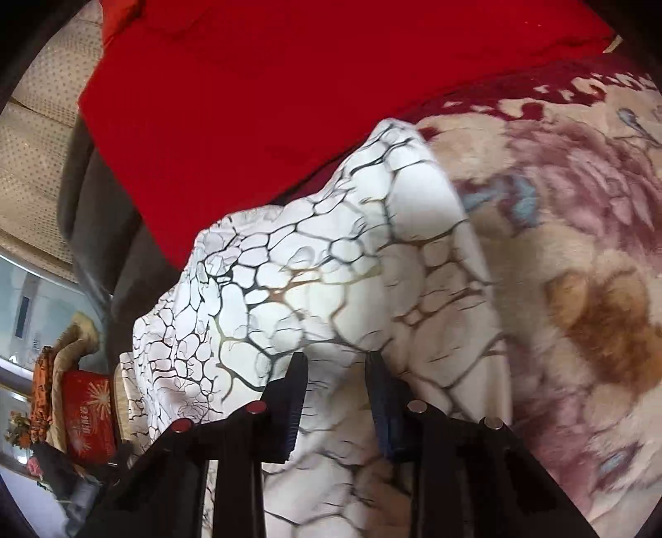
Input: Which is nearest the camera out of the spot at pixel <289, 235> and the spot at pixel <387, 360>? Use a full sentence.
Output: Between the spot at pixel <289, 235> and the spot at pixel <387, 360>, the lens is nearest to the spot at pixel <387, 360>.
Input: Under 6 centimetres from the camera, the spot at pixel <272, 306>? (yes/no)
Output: No.
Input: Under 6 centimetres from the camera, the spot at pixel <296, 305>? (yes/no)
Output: No.
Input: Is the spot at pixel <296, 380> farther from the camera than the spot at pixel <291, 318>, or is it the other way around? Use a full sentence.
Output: From the camera's viewpoint, the farther of the spot at pixel <296, 380> and the spot at pixel <291, 318> is the spot at pixel <291, 318>.
